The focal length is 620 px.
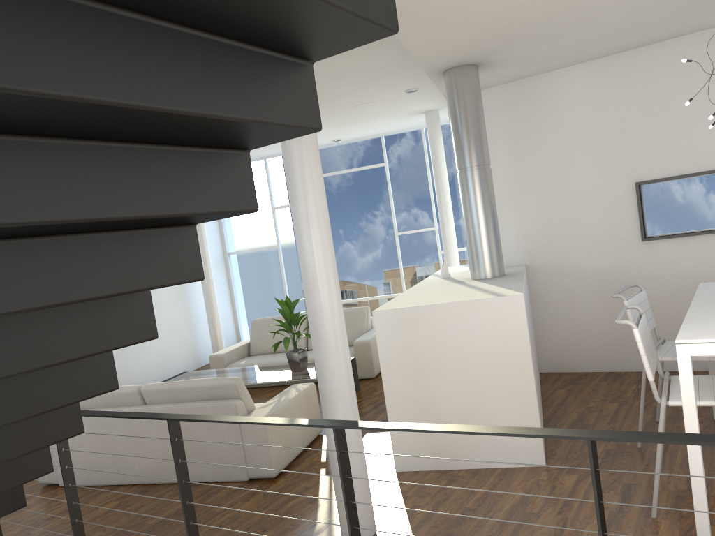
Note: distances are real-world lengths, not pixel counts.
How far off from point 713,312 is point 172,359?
5603 mm

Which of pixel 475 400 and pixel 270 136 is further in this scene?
pixel 475 400

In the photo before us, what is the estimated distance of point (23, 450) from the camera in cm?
207

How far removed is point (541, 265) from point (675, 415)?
155cm

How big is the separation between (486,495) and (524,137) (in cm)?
280

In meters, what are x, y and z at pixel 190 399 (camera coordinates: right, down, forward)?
(-0.94, 0.65, 3.50)

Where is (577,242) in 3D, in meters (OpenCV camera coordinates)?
(1.60, -0.30, 4.48)

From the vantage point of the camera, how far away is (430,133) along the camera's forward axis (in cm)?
631

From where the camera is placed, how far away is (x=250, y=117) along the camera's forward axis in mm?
1315

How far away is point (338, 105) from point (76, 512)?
13.0ft

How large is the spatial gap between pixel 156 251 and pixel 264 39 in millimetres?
670

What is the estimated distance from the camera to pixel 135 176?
4.43ft

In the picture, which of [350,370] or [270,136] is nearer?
[270,136]

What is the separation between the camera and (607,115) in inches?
168

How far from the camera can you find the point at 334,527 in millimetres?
2678

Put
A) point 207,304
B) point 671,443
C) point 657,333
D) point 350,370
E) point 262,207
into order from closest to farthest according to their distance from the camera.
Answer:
1. point 671,443
2. point 350,370
3. point 657,333
4. point 207,304
5. point 262,207

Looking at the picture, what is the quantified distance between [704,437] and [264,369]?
4.05 metres

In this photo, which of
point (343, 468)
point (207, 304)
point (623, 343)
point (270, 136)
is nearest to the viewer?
point (270, 136)

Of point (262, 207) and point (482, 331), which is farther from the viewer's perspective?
point (262, 207)

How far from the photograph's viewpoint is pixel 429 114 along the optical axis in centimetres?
629

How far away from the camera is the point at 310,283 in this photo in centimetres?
246

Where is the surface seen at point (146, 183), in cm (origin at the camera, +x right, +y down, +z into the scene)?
(-47, -22, 137)

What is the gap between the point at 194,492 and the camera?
3.33 metres
